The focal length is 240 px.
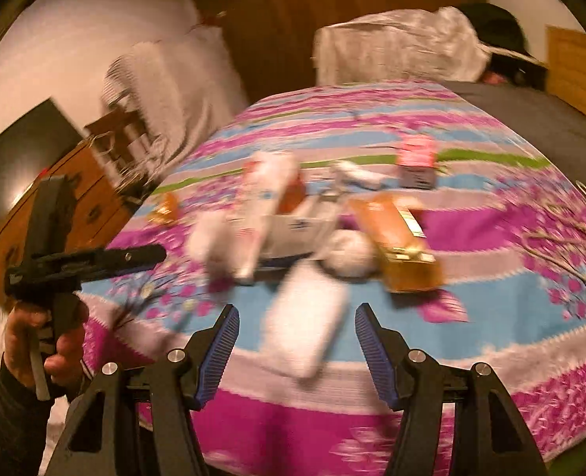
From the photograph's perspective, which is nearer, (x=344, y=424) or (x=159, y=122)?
(x=344, y=424)

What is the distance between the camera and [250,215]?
22.7 centimetres

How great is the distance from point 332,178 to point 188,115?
1.307 m

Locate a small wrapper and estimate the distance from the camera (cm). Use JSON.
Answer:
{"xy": [166, 210], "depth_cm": 39.2}

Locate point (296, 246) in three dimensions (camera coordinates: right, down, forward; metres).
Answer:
(0.003, 0.007, 0.207)

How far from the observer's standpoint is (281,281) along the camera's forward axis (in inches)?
8.77

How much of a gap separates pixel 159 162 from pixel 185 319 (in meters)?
1.182

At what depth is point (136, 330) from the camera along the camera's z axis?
0.741ft

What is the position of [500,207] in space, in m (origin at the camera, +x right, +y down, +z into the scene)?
(0.253, -0.041, 0.216)

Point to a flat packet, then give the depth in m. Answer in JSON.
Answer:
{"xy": [305, 320], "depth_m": 0.166}

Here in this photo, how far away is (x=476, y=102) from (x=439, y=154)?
1.658 ft

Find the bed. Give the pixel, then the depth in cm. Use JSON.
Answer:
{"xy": [494, 332], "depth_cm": 13.1}

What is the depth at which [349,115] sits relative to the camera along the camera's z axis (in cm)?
57.5

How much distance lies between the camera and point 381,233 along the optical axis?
0.619 feet

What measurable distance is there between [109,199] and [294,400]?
1.123 m

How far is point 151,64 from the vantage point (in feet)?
3.306

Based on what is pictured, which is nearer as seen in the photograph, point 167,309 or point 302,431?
point 302,431

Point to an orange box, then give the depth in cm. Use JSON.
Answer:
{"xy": [400, 238], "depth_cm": 18.1}

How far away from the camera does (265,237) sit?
0.207 m

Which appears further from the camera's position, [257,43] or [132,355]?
[257,43]

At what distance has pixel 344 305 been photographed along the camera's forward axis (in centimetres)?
17.5
